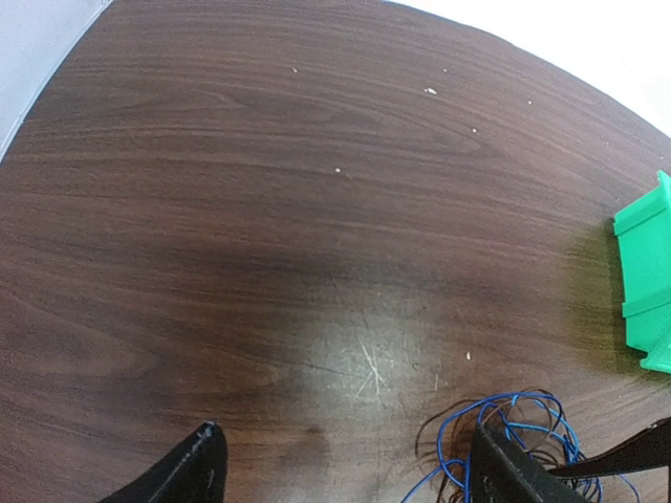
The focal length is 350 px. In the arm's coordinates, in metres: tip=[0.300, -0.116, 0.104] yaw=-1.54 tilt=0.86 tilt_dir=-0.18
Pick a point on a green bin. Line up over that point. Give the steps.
Green bin: at (644, 222)
Going straight down, the gripper lands at: (306, 425)
Offset right in the image ≈ 0.311 m
Offset up in the image ≈ 0.150 m
Image right, in the arm's axes = (cos(yaw), sin(yaw)) = (cos(-1.54), sin(-1.54)) = (0.031, -1.000)
Image up, in the arm's axes = (-sin(yaw), cos(yaw)) = (1.000, 0.031)
Move = offset right * image right + offset up * image up = 0.311 * (0.031, -1.000) + 0.150 * (1.000, 0.031) = (0.160, -0.306) m
Goal = tip + move = (0.300, -0.116) + (0.160, -0.306) = (0.460, -0.422) m
Length of the move = sqrt(0.160^2 + (-0.306)^2) = 0.345 m
Lined up before moving (within 0.02 m)? 0.345 >= 0.02, so no
